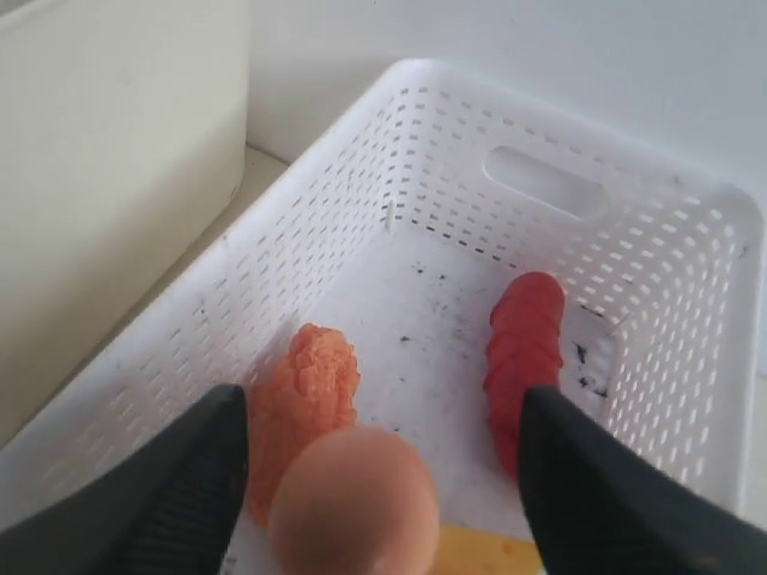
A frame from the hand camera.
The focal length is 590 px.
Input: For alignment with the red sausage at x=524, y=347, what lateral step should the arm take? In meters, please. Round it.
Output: 0.06 meters to the right
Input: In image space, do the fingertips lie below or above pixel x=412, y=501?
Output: Above
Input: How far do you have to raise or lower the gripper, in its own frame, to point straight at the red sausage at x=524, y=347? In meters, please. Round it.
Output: 0.04 meters down
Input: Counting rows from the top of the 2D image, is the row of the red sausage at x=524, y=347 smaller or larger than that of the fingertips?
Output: Smaller
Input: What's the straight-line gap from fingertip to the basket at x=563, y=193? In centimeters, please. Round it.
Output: About 16 centimeters
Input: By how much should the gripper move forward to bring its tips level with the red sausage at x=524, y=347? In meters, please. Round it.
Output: About 0.10 meters
